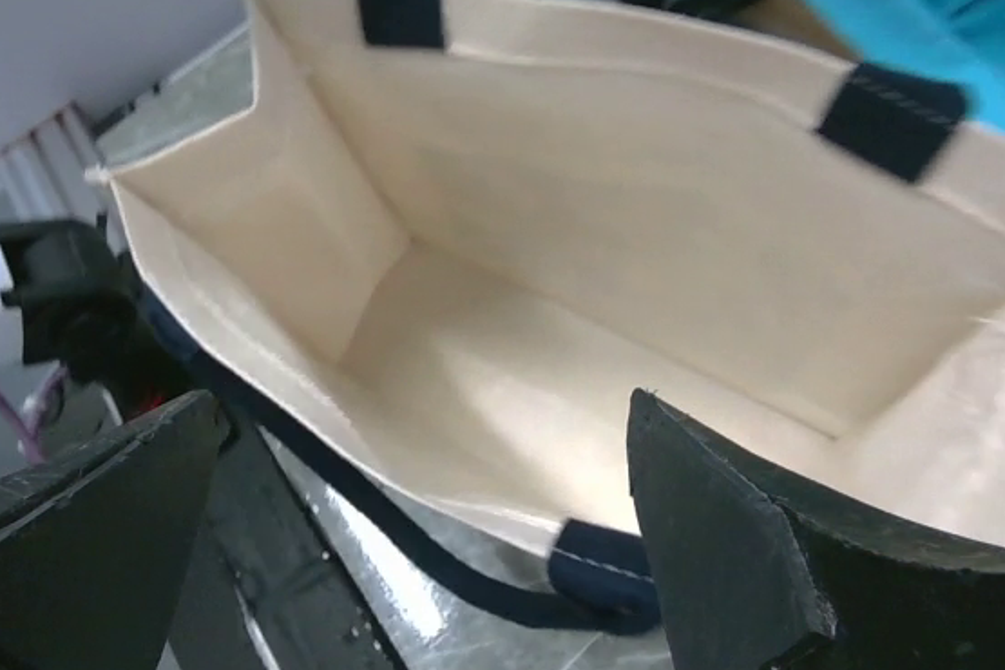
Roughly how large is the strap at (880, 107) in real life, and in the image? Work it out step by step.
True size ≈ 3.6 cm
Opposite edges: (841, 87), (946, 141)
Size in the image = √((946 - 841)² + (141 - 87)²) = 118 px
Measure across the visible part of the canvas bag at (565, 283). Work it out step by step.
True size ≈ 24.2 cm
Opposite edges: (513, 619), (610, 5)
Size in the image = √((610 - 513)² + (619 - 5)²) = 622 px
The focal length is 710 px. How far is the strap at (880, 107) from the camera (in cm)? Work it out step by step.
Distance from the camera = focal length · true size / size in the image = 710 · 3.6 / 118 = 21.7 cm
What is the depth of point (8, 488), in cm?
9.3
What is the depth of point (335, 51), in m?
0.317
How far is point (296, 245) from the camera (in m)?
0.371
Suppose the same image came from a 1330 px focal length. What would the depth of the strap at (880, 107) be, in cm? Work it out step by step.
Distance from the camera = focal length · true size / size in the image = 1330 · 3.6 / 118 = 40.6 cm
